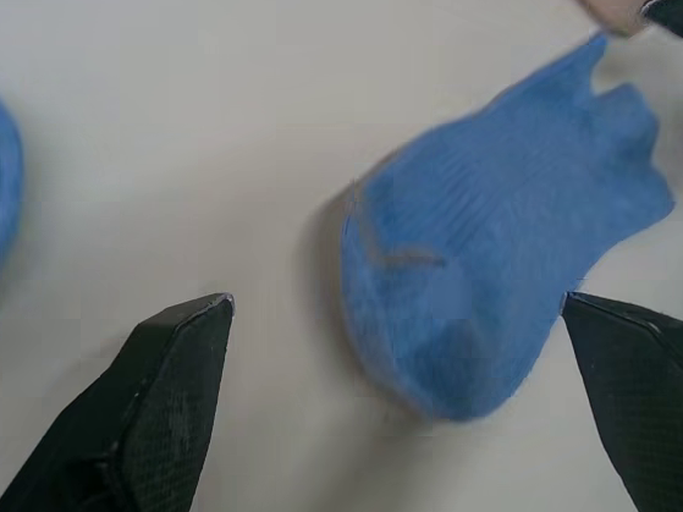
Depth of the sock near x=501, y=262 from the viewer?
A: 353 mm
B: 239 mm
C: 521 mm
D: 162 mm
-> D
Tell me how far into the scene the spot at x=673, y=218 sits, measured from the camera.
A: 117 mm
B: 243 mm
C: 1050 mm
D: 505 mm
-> B
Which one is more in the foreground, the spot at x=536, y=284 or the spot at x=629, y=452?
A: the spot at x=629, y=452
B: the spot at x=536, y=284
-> A
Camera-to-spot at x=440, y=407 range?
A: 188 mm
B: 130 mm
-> B
